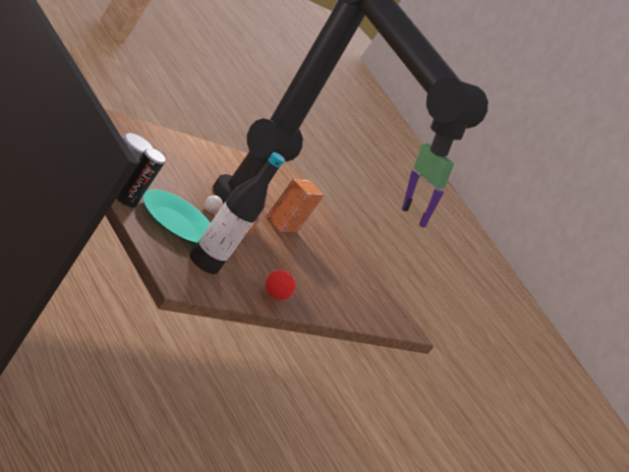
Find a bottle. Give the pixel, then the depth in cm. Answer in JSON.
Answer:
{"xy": [234, 219], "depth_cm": 242.6}

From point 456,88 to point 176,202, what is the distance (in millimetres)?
702

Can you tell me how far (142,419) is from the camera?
305.8 cm

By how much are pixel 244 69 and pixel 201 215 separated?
3.60 m

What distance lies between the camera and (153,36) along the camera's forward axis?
5676 millimetres

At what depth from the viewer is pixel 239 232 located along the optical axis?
8.015 feet

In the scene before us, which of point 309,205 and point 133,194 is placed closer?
point 133,194

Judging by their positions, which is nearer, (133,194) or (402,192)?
(133,194)

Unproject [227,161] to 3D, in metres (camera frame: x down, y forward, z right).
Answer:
(-0.201, 3.074, -0.235)

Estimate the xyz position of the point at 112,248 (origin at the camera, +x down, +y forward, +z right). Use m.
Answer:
(0.040, 3.710, -0.659)

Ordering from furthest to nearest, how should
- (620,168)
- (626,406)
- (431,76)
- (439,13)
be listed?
(439,13)
(620,168)
(626,406)
(431,76)

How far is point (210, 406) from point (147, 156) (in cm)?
108.9

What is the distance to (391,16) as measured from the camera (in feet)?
8.46

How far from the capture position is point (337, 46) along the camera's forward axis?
8.868ft

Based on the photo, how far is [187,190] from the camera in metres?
2.77

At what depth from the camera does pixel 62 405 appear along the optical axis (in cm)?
290.2

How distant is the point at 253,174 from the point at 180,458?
0.80m

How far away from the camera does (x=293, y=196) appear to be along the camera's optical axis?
2881mm

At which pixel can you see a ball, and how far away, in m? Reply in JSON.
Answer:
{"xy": [213, 204], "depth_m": 2.716}
